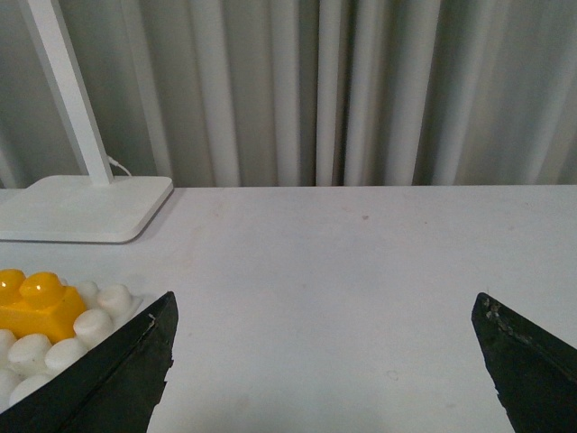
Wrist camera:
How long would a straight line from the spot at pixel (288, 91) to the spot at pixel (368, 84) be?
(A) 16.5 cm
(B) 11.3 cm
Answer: B
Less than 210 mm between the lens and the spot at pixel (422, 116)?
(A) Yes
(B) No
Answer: B
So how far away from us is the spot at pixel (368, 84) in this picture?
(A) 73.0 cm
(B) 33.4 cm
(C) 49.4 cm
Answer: C
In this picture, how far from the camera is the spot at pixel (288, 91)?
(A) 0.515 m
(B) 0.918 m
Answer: A
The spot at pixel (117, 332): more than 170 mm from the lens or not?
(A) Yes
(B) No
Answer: B
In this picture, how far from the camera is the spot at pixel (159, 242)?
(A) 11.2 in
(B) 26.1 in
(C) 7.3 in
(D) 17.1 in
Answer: D
